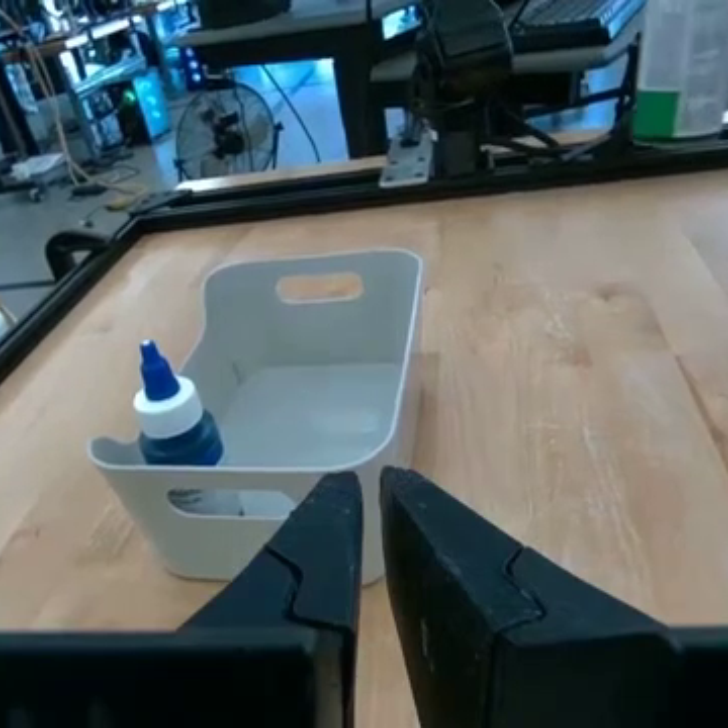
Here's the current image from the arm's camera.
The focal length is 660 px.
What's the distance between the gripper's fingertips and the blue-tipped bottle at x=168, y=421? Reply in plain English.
Straight-line range from the fingertips to the blue-tipped bottle at x=168, y=421: 179 mm.
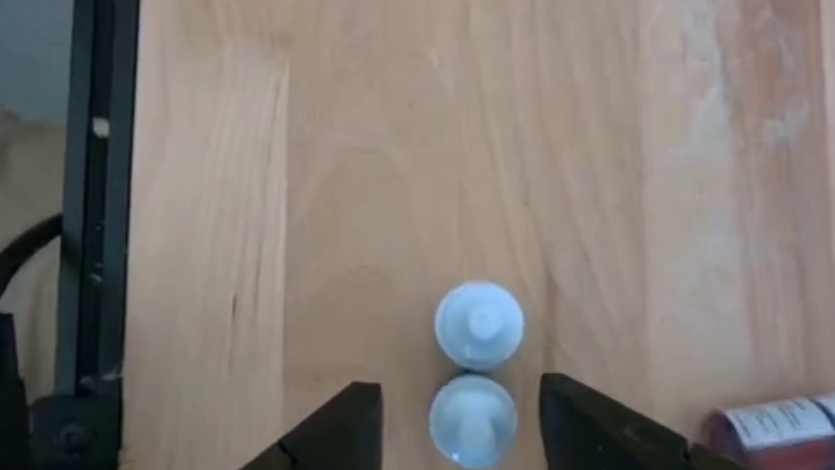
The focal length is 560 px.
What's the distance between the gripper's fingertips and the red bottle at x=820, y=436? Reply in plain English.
Straight-line range from the fingertips to the red bottle at x=820, y=436: 78 mm.
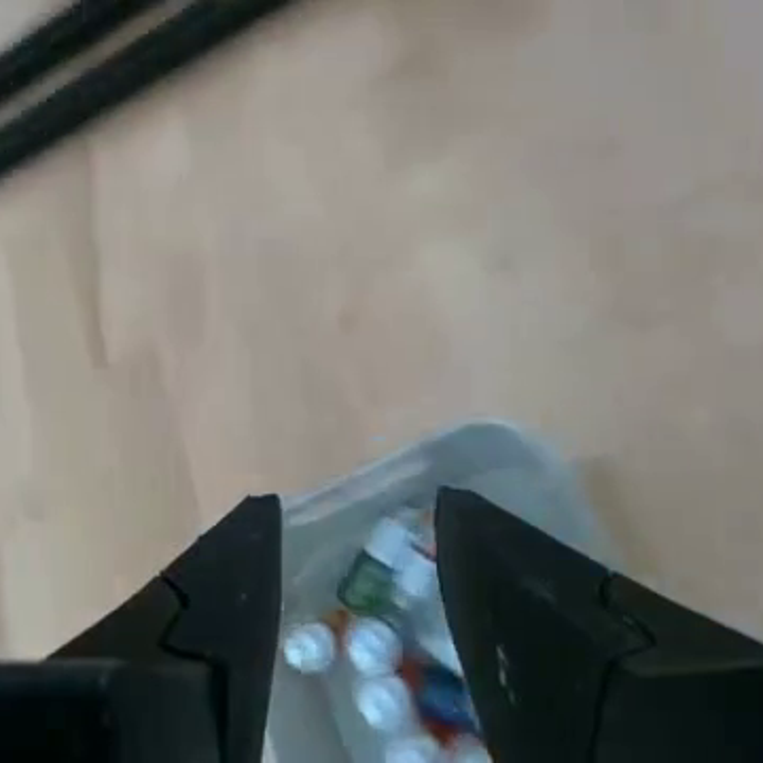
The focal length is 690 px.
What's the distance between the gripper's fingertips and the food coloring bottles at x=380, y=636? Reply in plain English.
Straight-line range from the fingertips to the food coloring bottles at x=380, y=636: 163 mm.
